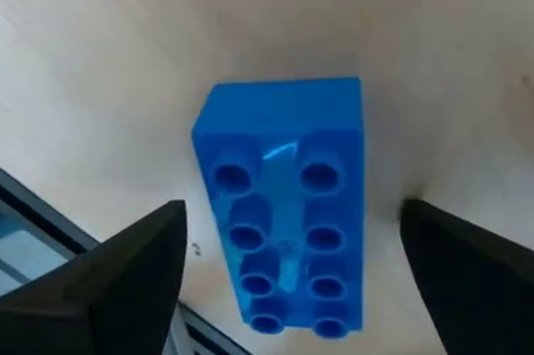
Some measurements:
(1) Compute the lateral displacement of the dark rail from the center of the fingertips. Use inches.
Solution: left by 2.8 inches
(2) Need the vertical delta between the gripper's pointing axis and the blue block in tool coordinates. Use inches.
Solution: up by 0.6 inches
(3) How far across, left or right, is the blue block from the jaws, in inches?
Solution: left by 0.2 inches
(4) Tell me the distance from the camera to the blue block. Use inches.
Solution: 3.2 inches
